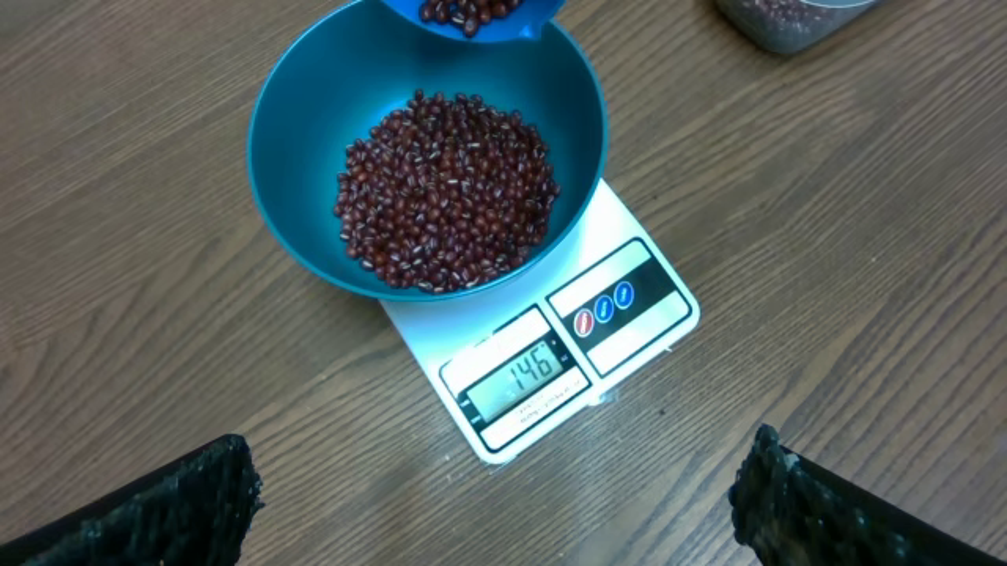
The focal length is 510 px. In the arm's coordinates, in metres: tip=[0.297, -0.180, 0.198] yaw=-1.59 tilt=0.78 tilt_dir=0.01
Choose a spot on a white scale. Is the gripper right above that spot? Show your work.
White scale: at (526, 346)
Going straight down, the gripper lands at: (514, 458)
Gap right in the image ~ 0.007 m
Gap up in the image ~ 0.060 m
Image right, in the arm's axes = (cos(yaw), sin(yaw)) = (cos(-1.59), sin(-1.59)) = (-0.019, -1.000)
Image up, in the arm's axes = (-sin(yaw), cos(yaw)) = (1.000, -0.019)
Move = gap right * image right + gap up * image up = 0.007 * (-0.019, -1.000) + 0.060 * (1.000, -0.019) = (0.060, -0.008) m
Target = tip + move = (0.297, -0.180) + (0.060, -0.008) = (0.357, -0.188) m
Length of the move = sqrt(0.060**2 + (-0.008)**2) = 0.061 m
Lined up (within 0.02 m)? 0.061 >= 0.02, so no
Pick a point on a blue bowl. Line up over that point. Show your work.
Blue bowl: at (365, 57)
Going straight down, the gripper lands at: (514, 458)
Gap right in the image ~ -0.082 m
Gap up in the image ~ 0.209 m
Image right, in the arm's axes = (cos(yaw), sin(yaw)) = (cos(-1.59), sin(-1.59)) = (-0.019, -1.000)
Image up, in the arm's axes = (-sin(yaw), cos(yaw)) = (1.000, -0.019)
Move = gap right * image right + gap up * image up = -0.082 * (-0.019, -1.000) + 0.209 * (1.000, -0.019) = (0.211, 0.078) m
Target = tip + move = (0.297, -0.180) + (0.211, 0.078) = (0.508, -0.102) m
Length of the move = sqrt(0.211**2 + 0.078**2) = 0.225 m
Lined up before the move (within 0.02 m)? 0.225 >= 0.02, so no
